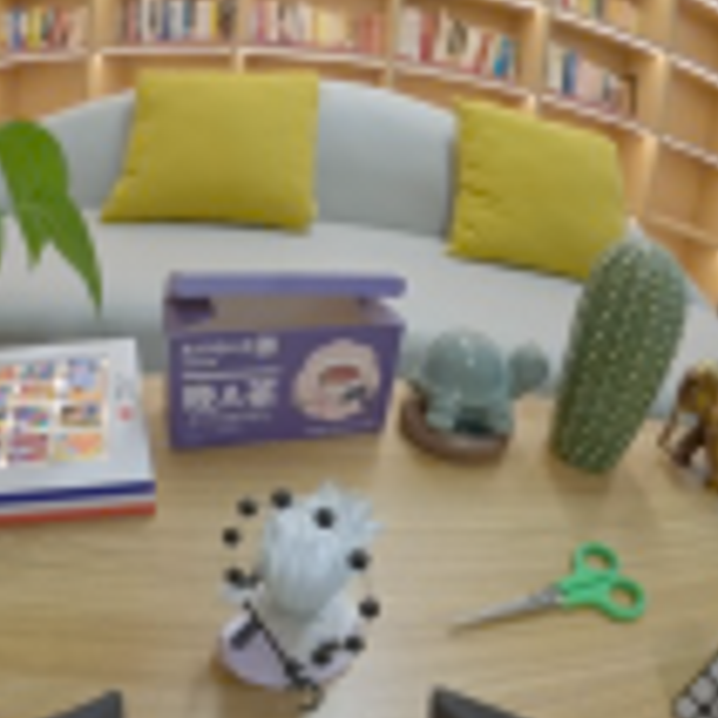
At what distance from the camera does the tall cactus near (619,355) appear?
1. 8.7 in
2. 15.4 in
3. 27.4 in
2
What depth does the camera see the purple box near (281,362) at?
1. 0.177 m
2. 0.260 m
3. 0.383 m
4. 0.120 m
3
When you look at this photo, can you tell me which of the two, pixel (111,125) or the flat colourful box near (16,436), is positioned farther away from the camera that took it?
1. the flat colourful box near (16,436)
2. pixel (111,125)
2
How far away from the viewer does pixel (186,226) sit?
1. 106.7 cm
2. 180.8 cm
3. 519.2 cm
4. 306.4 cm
1
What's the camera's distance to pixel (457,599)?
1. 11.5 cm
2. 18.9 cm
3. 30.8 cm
3
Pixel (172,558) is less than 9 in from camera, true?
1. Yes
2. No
2
